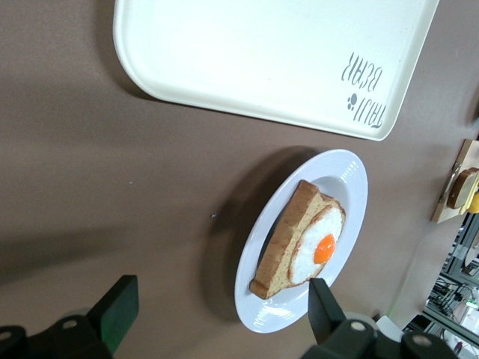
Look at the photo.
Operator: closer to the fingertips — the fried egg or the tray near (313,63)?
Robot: fried egg
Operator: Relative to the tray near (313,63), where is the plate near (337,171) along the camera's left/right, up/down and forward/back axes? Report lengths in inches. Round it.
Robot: right by 1, down by 4, forward by 2
